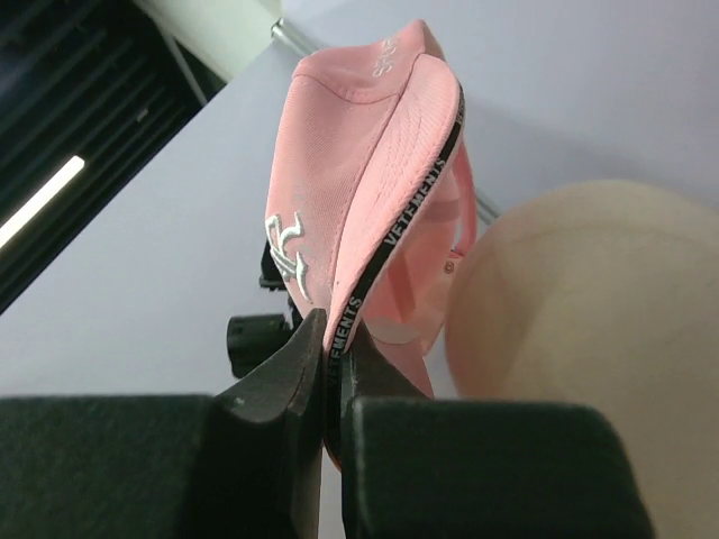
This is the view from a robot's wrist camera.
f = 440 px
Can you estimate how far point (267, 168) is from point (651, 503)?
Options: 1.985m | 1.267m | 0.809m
0.809m
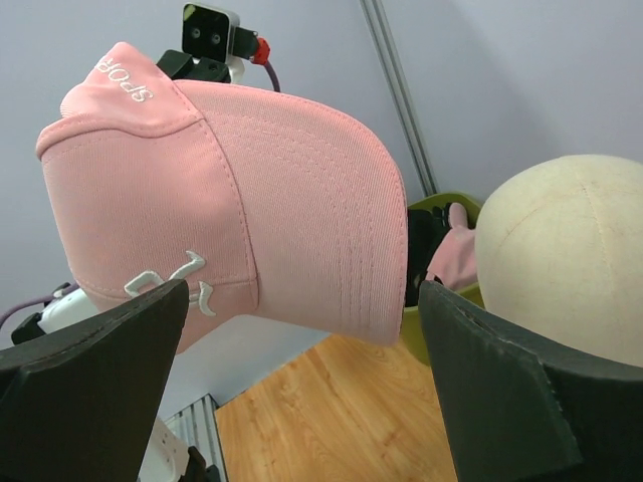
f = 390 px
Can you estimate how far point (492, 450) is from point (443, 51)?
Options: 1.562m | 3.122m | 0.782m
0.782m
